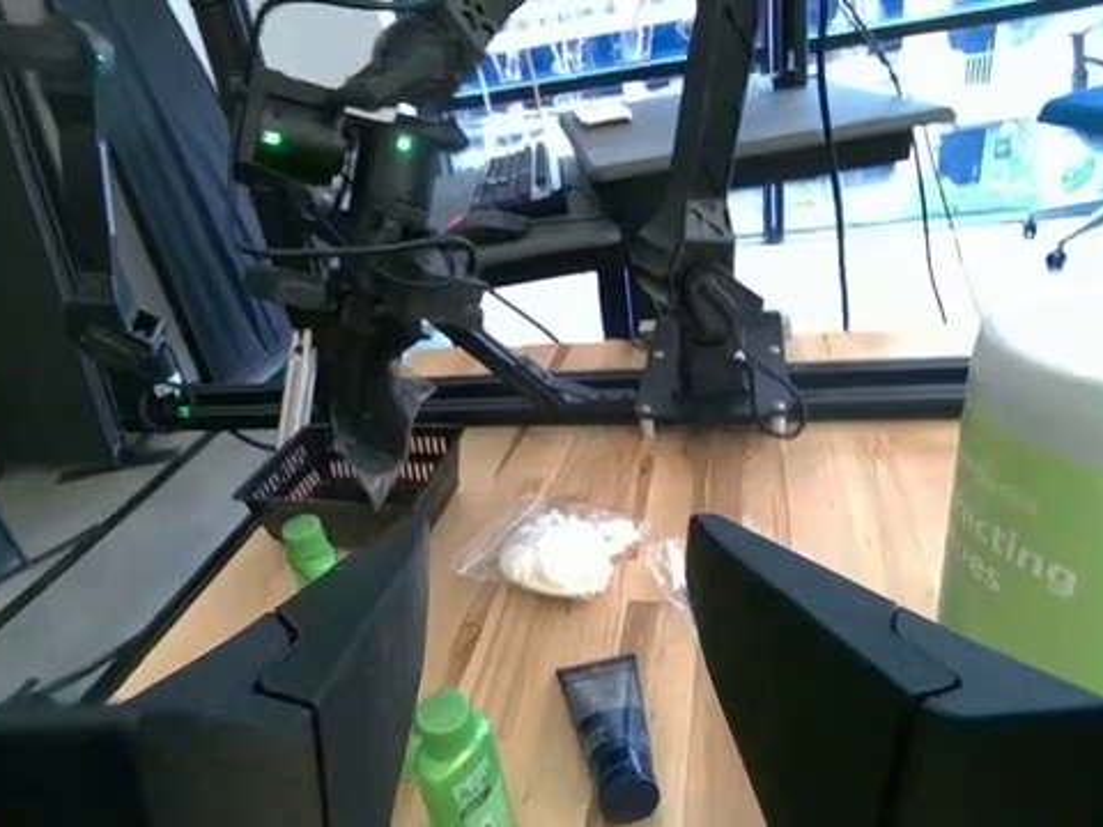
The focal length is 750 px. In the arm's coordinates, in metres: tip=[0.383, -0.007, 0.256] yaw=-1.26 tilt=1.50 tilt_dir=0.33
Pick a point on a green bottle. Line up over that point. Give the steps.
Green bottle: at (456, 756)
Going straight down, the gripper lands: below the picture
Gap right in the picture ~ -0.058 m
Gap up in the picture ~ 0.118 m
Picture right, in the arm's axes = (cos(yaw), sin(yaw)) = (cos(-1.26), sin(-1.26)) = (0.306, -0.952)
Picture up, in the arm's axes = (-sin(yaw), cos(yaw)) = (0.952, 0.306)
Move = gap right * picture right + gap up * picture up = -0.058 * (0.306, -0.952) + 0.118 * (0.952, 0.306) = (0.095, 0.091) m
Target = tip + move = (0.383, -0.007) + (0.095, 0.091) = (0.478, 0.084) m
Distance to move = sqrt(0.095**2 + 0.091**2) = 0.132 m
Lined up before the move (within 0.02 m)? 0.132 >= 0.02, so no
